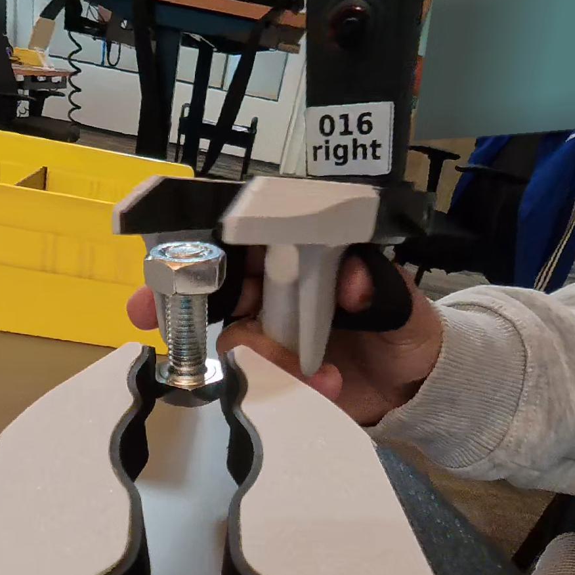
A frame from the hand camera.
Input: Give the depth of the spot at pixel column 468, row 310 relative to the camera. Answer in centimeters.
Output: Approx. 28.8 centimeters.
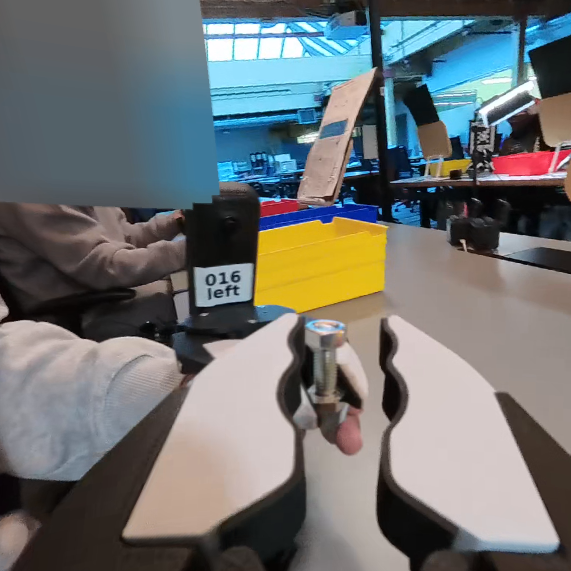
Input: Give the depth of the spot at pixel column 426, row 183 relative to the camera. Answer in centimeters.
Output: Approx. 284.8 centimeters.
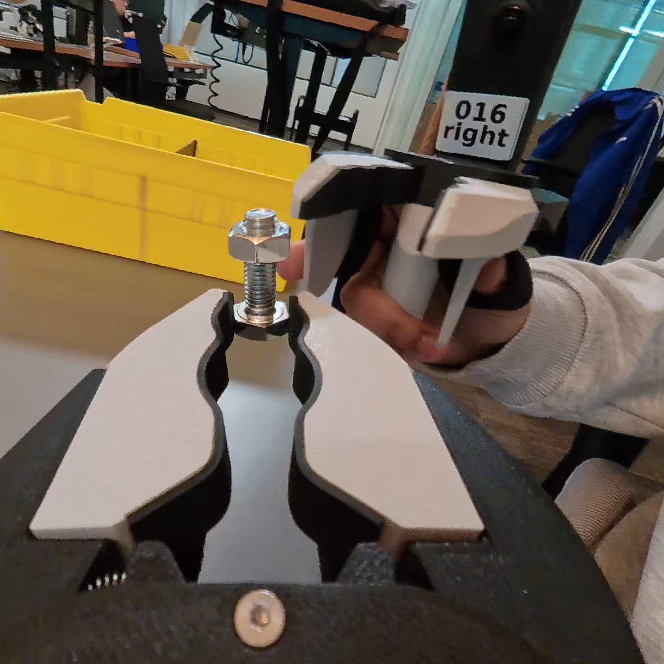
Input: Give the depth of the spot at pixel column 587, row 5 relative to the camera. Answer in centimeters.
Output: Approx. 508.1 centimeters.
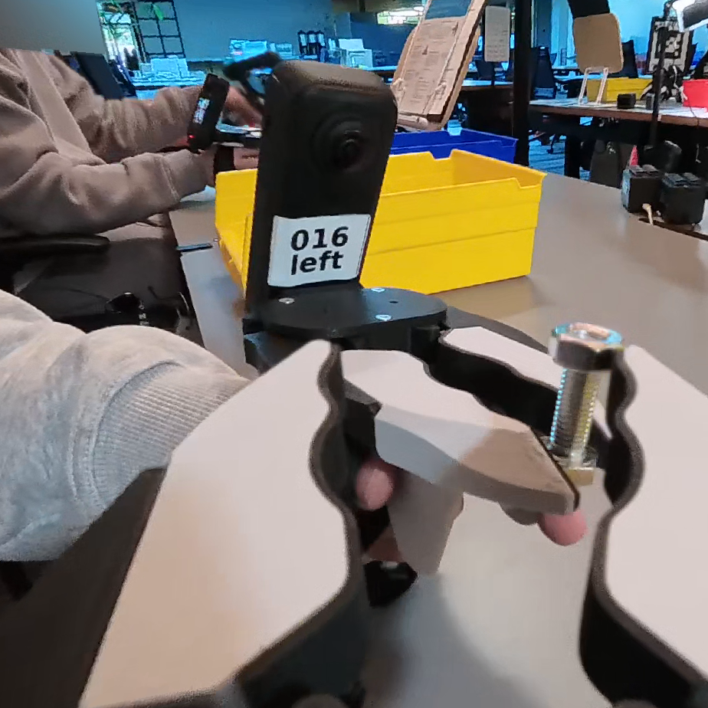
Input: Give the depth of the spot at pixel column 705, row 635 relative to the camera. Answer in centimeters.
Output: Approx. 6.1 centimeters.
